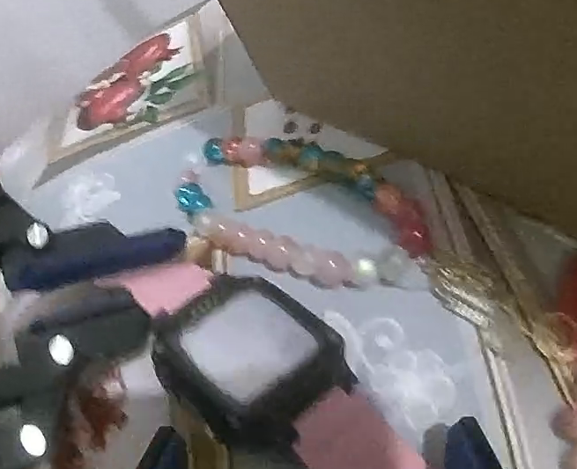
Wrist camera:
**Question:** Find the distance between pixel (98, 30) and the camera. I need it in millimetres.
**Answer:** The camera is 1241 millimetres from pixel (98, 30).

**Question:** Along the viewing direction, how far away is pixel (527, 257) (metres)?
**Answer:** Roughly 0.158 metres.

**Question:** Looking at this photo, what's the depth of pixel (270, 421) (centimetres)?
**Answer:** Approximately 13.0 centimetres.

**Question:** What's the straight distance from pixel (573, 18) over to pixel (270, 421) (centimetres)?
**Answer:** Close to 12.1 centimetres.

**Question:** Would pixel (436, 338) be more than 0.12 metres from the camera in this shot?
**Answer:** yes

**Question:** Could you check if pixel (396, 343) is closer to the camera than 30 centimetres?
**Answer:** yes

